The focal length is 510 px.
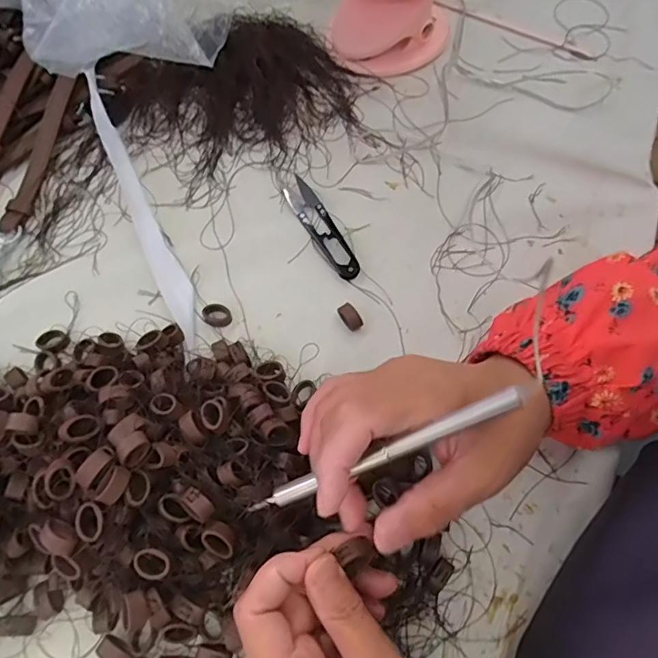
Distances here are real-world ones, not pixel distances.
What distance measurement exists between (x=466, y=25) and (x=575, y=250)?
0.244 meters

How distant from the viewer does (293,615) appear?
240mm

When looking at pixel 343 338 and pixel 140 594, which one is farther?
pixel 343 338

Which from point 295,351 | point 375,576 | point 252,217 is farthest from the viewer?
point 252,217

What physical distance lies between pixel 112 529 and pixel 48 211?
0.884 feet

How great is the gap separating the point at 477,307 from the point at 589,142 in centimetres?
18.6

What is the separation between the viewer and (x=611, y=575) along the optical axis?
0.814 ft

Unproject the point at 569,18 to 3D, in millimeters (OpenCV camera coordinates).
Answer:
(226, -292, 477)

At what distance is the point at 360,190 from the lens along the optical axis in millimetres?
420

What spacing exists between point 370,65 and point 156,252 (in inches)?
9.94

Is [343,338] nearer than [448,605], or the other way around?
[448,605]

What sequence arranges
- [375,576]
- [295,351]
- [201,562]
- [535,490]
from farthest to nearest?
[295,351] → [535,490] → [201,562] → [375,576]

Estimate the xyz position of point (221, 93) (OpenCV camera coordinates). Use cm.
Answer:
(-9.4, -20.5, 44.2)

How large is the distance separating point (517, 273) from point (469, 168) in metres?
0.102

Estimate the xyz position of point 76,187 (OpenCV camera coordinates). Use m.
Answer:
(-0.211, -0.118, 0.424)

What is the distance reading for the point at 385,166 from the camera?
0.429 metres

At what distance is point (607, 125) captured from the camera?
0.434 metres

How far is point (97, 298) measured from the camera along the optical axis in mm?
387

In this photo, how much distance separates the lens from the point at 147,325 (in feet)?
1.205

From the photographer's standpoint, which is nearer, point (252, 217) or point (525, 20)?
point (252, 217)

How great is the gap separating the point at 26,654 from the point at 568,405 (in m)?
0.343

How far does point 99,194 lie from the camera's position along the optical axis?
0.423 metres

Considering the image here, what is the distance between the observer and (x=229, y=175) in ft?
1.405
